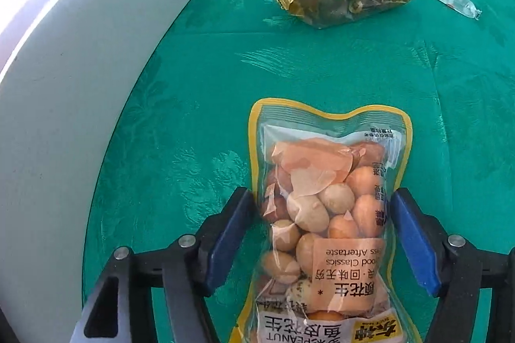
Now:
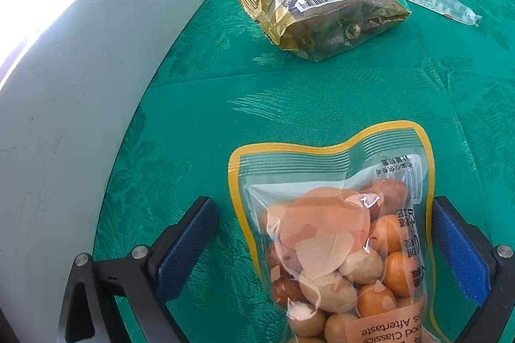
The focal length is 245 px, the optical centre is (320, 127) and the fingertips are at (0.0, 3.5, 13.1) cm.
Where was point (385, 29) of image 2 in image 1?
[387, 8]
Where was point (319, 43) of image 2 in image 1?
[324, 12]
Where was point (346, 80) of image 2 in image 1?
[343, 48]
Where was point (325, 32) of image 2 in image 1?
[330, 4]
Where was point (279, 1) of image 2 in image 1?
out of view
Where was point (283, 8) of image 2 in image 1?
out of view
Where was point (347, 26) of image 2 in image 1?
[351, 1]
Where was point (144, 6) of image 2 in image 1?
out of view
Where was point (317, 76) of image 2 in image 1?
[318, 41]
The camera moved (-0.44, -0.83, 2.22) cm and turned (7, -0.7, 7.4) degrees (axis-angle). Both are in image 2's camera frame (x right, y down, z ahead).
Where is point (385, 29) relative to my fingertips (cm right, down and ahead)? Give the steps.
Match in image 1: (387, 8)
Lens distortion: large, but it has little effect on this depth
Without the rotation = (387, 8) rotated by (-7, 0.7, -7.4) degrees = (373, 35)
Parallax in x = 373 − 385 = -12 px
Pixels from centre = 373 − 320 = 53 px
Depth = (focal length × move right − pixels from centre × move ahead) / parallax = (245 × (-0.44) − 53 × 2.22) / (-12) = (-107.8 − 117.66) / (-12) = -225.46 / (-12) = 18.8 cm
Right of the camera ≈ 5.5 cm
Down from the camera ≈ -8.2 cm
From the fingertips = (right, down, depth) − fingertips = (5.5, -8.2, 18.8) − (0.0, 3.5, 13.1) = (5.5, -11.7, 5.7) cm
Between the fingers? no
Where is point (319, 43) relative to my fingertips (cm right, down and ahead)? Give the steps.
Match in image 1: (324, 12)
Lens distortion: small
Without the rotation = (324, 12) rotated by (-7, 0.7, -7.4) degrees = (314, 47)
Parallax in x = 314 − 319 = -5 px, too small to triangulate
Estimated depth ≈ 15.5 cm
Right of the camera ≈ 0.0 cm
Down from the camera ≈ -5.6 cm
From the fingertips = (right, down, depth) − fingertips = (0.0, -5.6, 15.5) − (0.0, 3.5, 13.1) = (0.0, -9.1, 2.4) cm
Between the fingers? no
